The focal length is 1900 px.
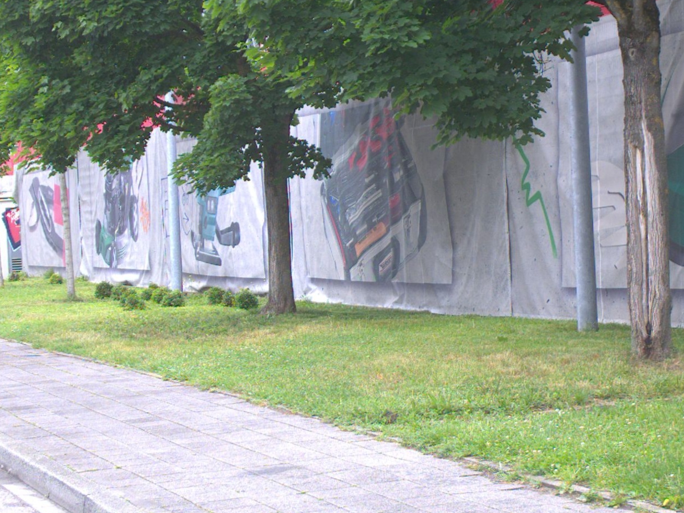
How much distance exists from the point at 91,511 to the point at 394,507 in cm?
193

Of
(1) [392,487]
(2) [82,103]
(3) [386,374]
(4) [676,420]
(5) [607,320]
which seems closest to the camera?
(1) [392,487]

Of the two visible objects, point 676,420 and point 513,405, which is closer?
point 676,420

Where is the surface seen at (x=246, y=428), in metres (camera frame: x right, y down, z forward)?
(-0.69, 1.24, 13.78)

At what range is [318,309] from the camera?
25692 millimetres

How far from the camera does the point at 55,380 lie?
19.1 metres

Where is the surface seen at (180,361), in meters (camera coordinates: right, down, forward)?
(-1.66, 1.07, 19.48)

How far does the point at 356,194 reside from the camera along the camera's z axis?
1116 inches

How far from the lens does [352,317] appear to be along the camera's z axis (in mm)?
24154

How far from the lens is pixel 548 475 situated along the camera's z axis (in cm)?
1028

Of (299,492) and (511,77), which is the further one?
(511,77)

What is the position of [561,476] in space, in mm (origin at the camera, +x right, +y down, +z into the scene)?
(1180, 1174, 10215)

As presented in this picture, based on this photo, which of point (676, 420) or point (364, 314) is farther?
point (364, 314)

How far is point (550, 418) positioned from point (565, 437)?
2.09m

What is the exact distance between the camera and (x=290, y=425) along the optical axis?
13766mm

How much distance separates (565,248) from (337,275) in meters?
8.05

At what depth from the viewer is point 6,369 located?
20986 mm

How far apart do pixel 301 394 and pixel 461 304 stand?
9.91 meters

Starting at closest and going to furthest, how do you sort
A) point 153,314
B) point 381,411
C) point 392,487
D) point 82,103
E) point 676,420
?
point 392,487 → point 676,420 → point 381,411 → point 82,103 → point 153,314

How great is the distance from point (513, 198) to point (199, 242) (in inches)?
585

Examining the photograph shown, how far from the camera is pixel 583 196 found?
843 inches

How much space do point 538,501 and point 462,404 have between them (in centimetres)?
372

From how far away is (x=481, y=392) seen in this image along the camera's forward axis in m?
14.1
